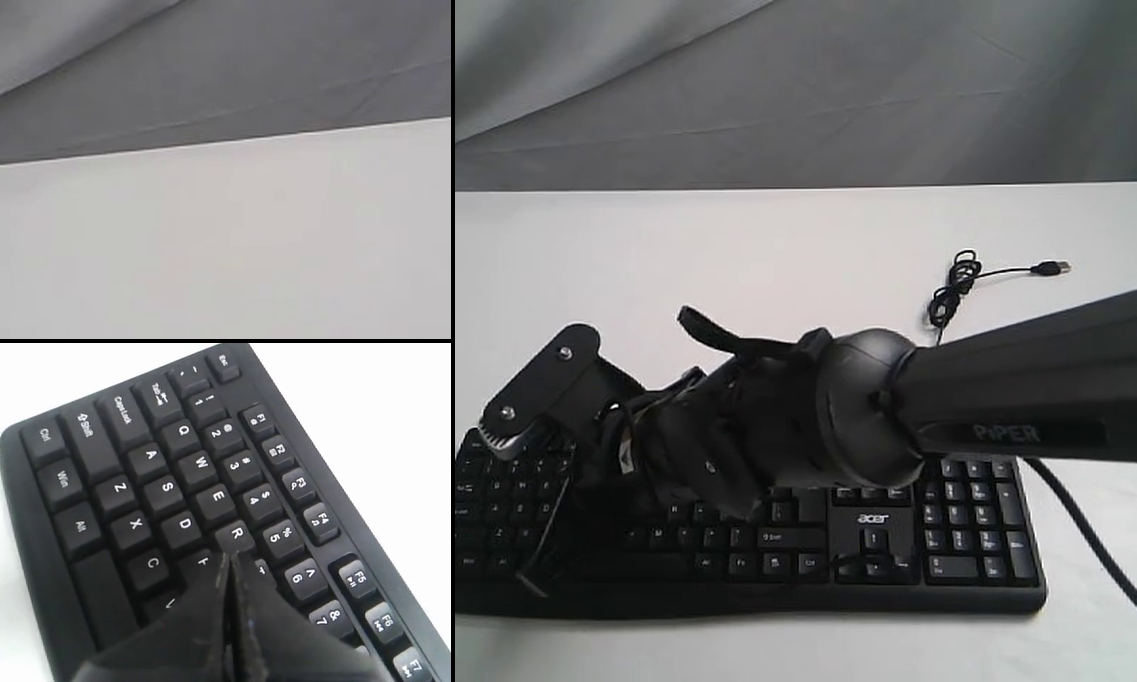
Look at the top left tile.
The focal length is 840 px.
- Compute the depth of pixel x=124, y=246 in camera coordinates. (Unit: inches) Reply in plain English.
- Along the camera's viewing axis, pixel x=124, y=246 is 20.5 in out.
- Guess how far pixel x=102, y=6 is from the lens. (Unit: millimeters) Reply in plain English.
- Pixel x=102, y=6 is at a depth of 963 mm.
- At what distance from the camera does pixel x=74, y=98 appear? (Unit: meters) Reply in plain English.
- From where the picture was taken, pixel x=74, y=98 is about 1.012 m away.
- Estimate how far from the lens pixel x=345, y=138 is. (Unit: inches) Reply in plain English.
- The z-distance from the camera to pixel x=345, y=138 is 24.9 in.
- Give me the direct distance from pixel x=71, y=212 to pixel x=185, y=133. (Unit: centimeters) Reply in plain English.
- Measured in 3D, the distance from pixel x=71, y=212 to pixel x=185, y=133 is 50.8 cm.
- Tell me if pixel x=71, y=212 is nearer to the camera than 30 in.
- Yes
